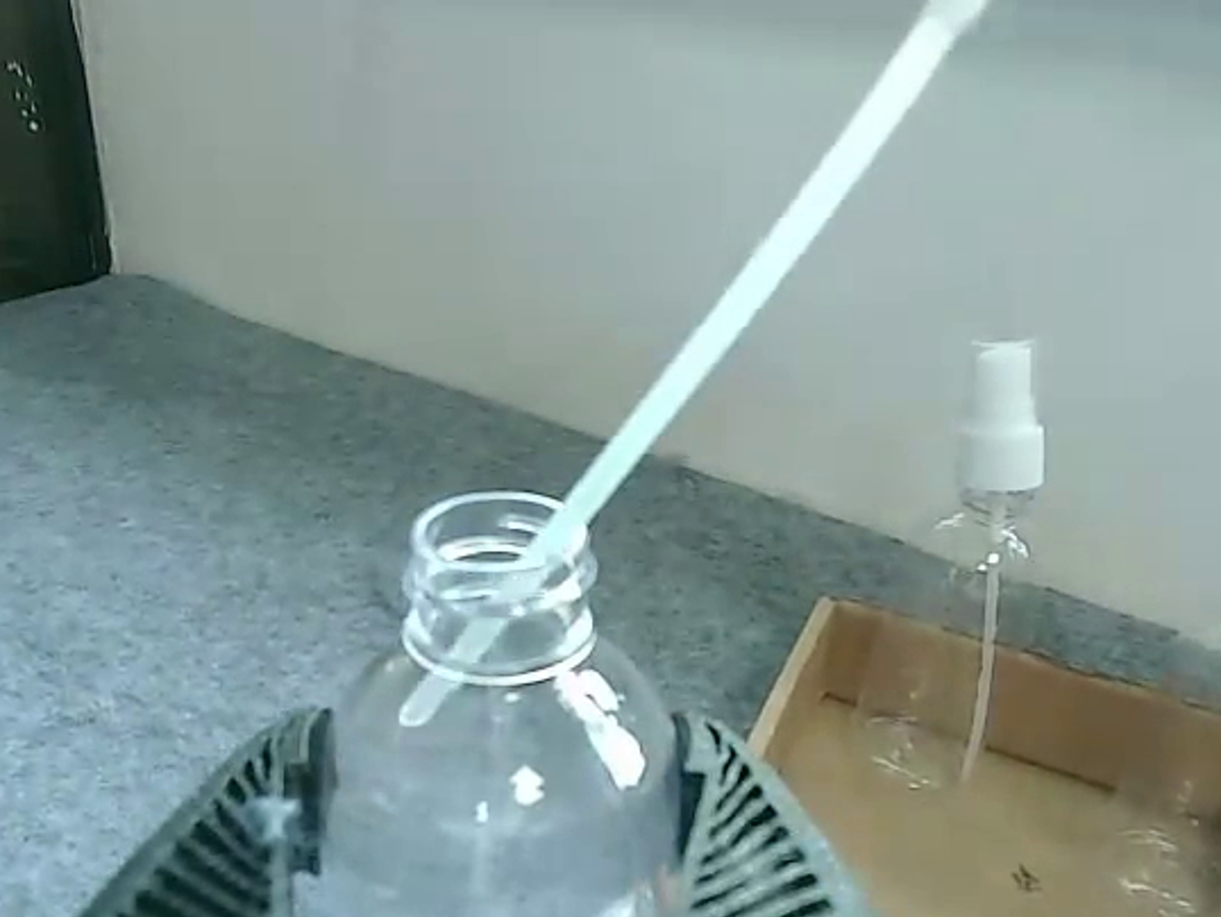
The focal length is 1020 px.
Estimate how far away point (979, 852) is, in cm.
31.7
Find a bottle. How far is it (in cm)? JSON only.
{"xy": [500, 829], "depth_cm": 10.7}
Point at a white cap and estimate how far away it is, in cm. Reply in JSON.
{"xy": [999, 432], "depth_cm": 28.3}
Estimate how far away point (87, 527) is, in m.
0.451
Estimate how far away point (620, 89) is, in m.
0.481
